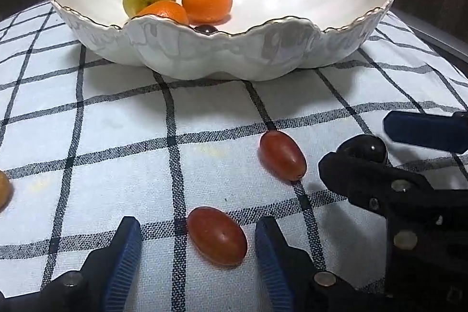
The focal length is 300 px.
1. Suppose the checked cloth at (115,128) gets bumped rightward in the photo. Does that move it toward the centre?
yes
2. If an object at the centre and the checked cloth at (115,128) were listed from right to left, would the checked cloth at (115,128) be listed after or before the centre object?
after
